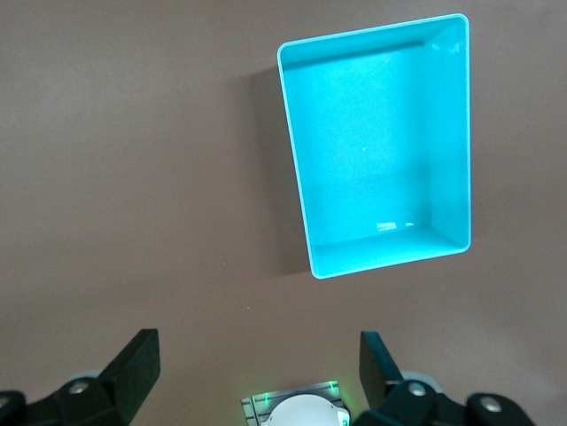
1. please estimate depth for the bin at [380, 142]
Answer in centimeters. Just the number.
55
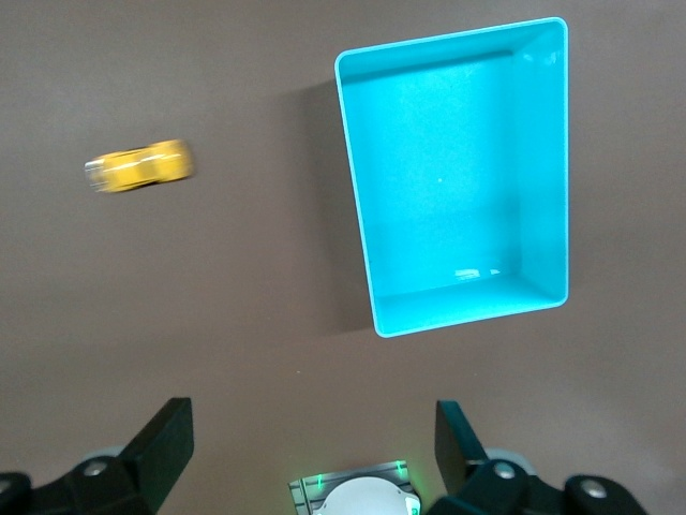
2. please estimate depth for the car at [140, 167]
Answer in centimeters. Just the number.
52
